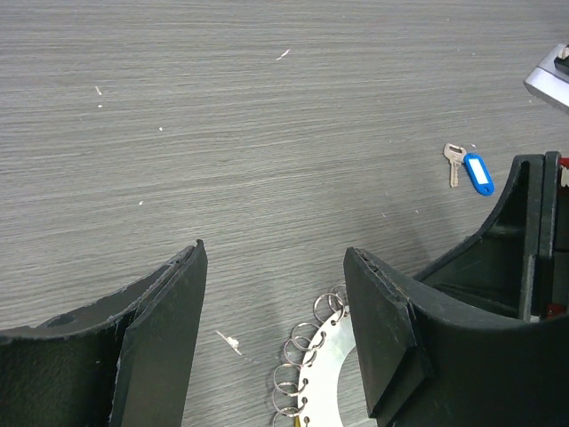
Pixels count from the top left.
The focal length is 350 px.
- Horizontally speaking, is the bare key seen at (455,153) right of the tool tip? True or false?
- True.
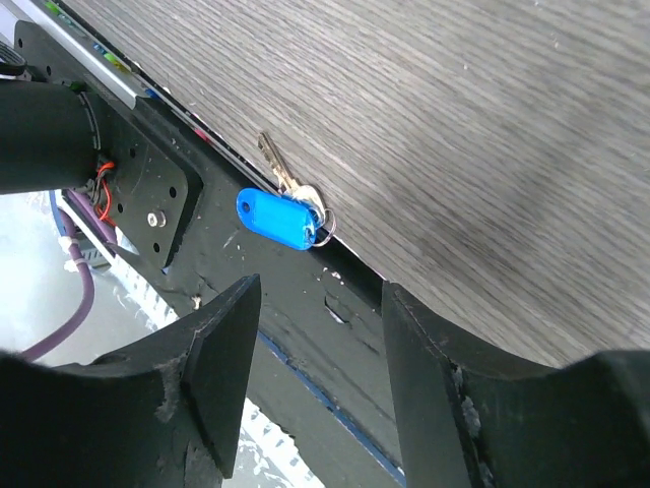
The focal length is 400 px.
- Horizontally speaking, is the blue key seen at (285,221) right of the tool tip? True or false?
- False.
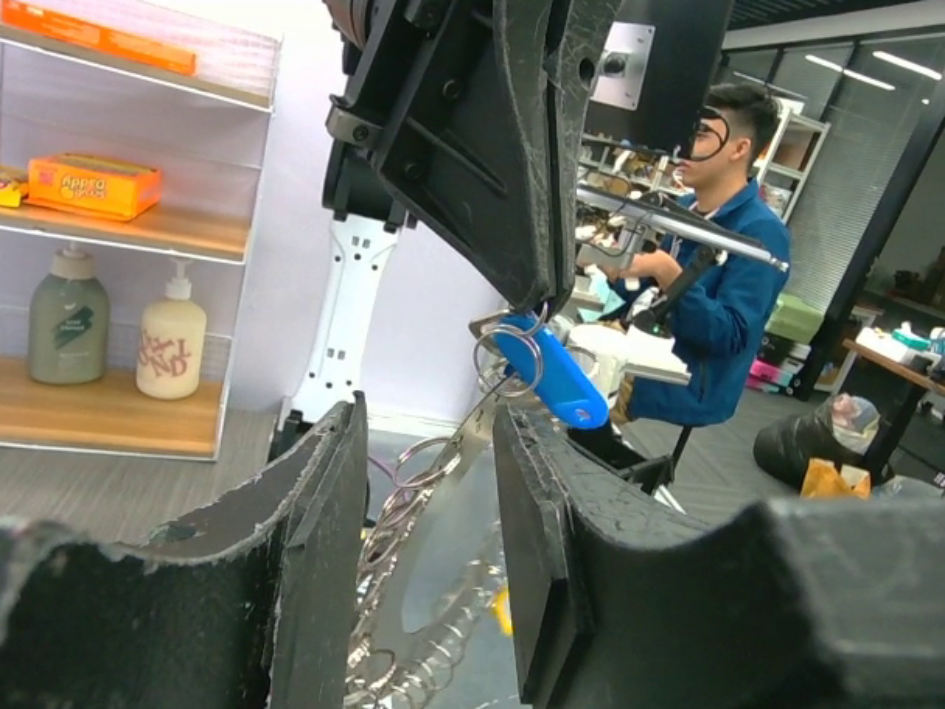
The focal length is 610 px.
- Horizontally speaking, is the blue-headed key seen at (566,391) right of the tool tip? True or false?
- True.
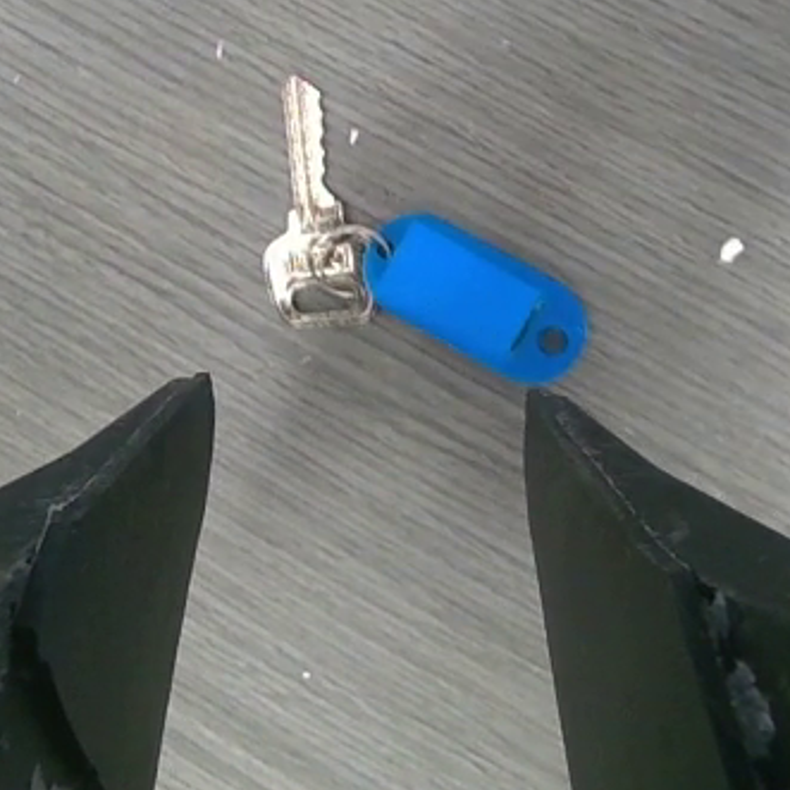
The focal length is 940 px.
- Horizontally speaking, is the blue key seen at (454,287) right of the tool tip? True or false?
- True.
